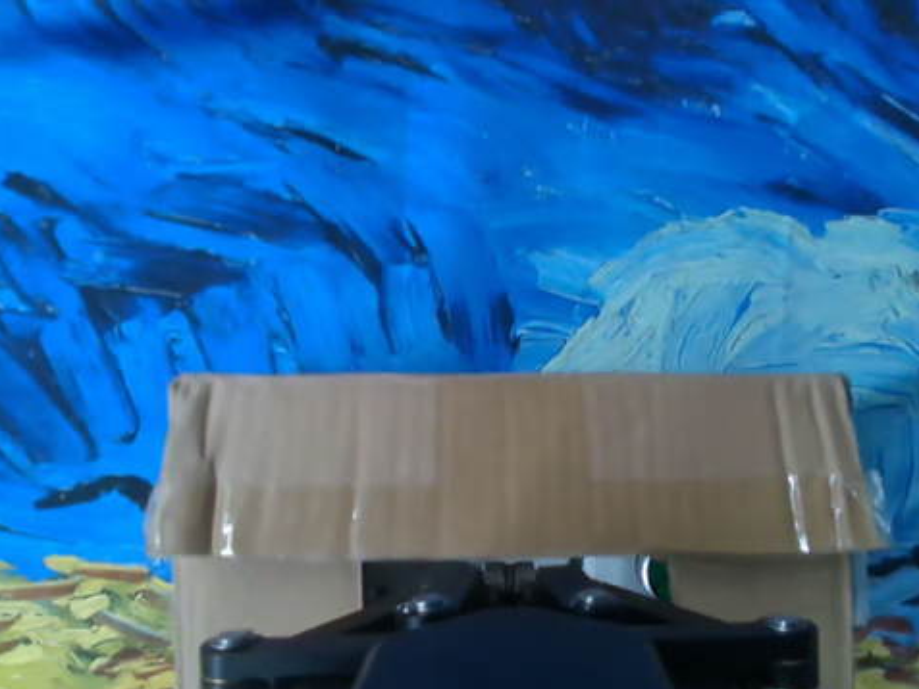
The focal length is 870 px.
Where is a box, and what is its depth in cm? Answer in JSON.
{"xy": [334, 472], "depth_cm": 25.8}
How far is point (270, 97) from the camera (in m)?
0.41
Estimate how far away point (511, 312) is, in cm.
41.1
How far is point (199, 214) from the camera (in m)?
0.41
